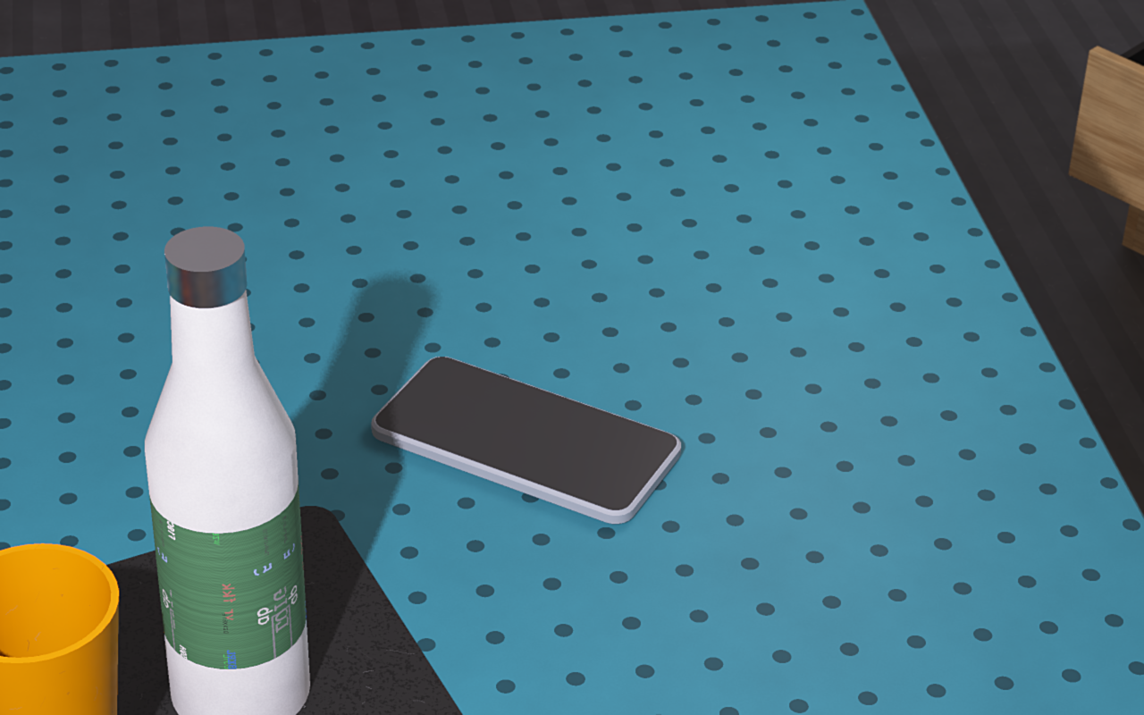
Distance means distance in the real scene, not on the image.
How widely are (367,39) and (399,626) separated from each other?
52.2 centimetres

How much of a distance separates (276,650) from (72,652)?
0.110 metres

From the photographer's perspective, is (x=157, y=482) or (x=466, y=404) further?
(x=466, y=404)

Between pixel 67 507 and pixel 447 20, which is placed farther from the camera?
pixel 447 20

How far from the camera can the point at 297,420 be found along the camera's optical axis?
1224 millimetres

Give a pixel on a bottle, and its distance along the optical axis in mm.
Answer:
(224, 499), 973 mm

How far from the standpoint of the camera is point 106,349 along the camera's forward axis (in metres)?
1.267

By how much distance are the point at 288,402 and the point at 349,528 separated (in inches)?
3.98

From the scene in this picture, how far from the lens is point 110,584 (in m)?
0.974

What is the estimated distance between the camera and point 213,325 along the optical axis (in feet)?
3.085

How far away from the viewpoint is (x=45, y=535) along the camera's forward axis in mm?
1152

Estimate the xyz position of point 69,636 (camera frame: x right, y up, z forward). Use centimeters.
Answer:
(-20.5, -11.4, 101.2)

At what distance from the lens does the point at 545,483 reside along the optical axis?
1177mm

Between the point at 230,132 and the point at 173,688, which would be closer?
the point at 173,688

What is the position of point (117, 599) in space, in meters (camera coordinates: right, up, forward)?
(-0.177, -0.094, 0.968)

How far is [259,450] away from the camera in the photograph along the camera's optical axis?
0.971m

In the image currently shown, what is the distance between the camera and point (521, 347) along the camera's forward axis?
1276 millimetres

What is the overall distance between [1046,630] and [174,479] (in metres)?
0.403
